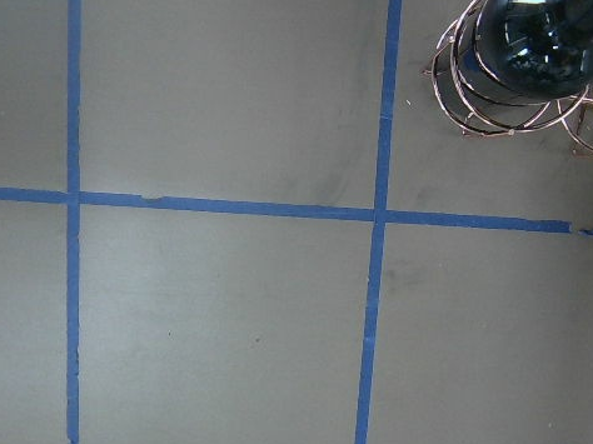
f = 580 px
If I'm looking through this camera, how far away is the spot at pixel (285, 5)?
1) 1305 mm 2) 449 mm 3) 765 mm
2
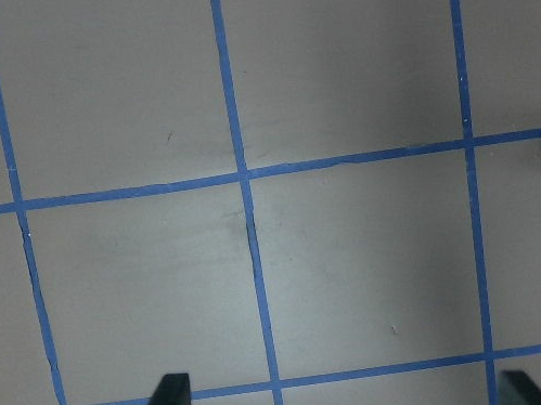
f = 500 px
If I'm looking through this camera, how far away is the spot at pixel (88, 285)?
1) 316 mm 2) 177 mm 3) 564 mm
3
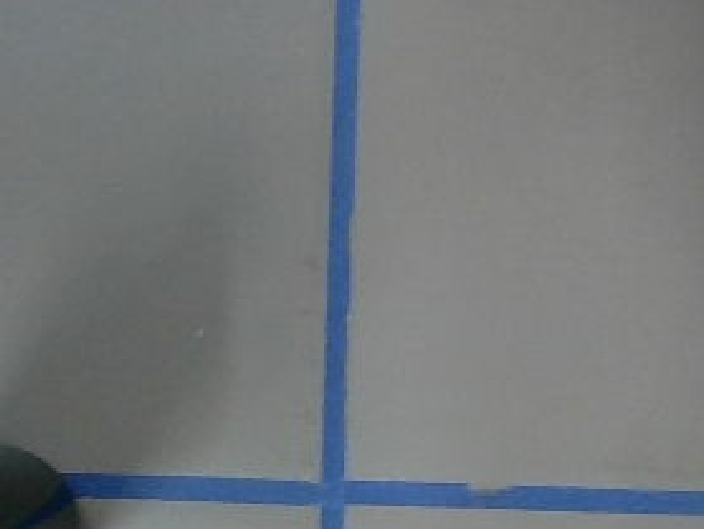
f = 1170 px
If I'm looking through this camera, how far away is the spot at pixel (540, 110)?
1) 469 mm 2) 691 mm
1
